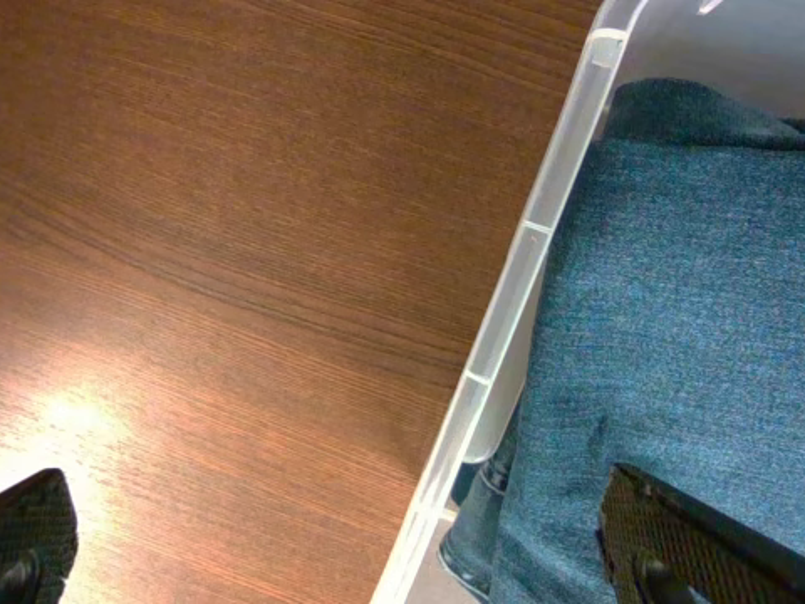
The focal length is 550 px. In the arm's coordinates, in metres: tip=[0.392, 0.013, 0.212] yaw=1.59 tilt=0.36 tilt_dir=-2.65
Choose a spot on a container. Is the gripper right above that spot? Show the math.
Container: at (782, 52)
Where the gripper would land: (406, 312)
Offset right in the picture ≈ 0.179 m
Offset up in the picture ≈ 0.133 m
Picture right, in the arm's axes = (cos(yaw), sin(yaw)) = (cos(1.59), sin(1.59)) = (-0.019, 1.000)
Picture up, in the arm's axes = (-sin(yaw), cos(yaw)) = (-1.000, -0.019)
Move = offset right × picture right + offset up × picture up = 0.179 × (-0.019, 1.000) + 0.133 × (-1.000, -0.019) = (-0.136, 0.176) m
Goal = tip + move = (0.392, 0.013) + (-0.136, 0.176) = (0.256, 0.189) m
Distance to move = √((-0.136)² + 0.176²) = 0.222 m
Lined up (within 0.02 m)? 0.222 ≥ 0.02, so no
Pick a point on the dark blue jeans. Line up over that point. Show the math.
Dark blue jeans: at (703, 374)
Where the gripper would land: (406, 312)
Offset right in the picture ≈ 0.102 m
Offset up in the picture ≈ 0.001 m
Picture right, in the arm's axes = (cos(yaw), sin(yaw)) = (cos(1.59), sin(1.59)) = (-0.019, 1.000)
Picture up, in the arm's axes = (-sin(yaw), cos(yaw)) = (-1.000, -0.019)
Move = offset right × picture right + offset up × picture up = 0.102 × (-0.019, 1.000) + 0.001 × (-1.000, -0.019) = (-0.003, 0.102) m
Goal = tip + move = (0.392, 0.013) + (-0.003, 0.102) = (0.389, 0.115) m
Distance to move = √((-0.003)² + 0.102²) = 0.102 m
Lined up already (within 0.02 m)? 0.102 ≥ 0.02, so no
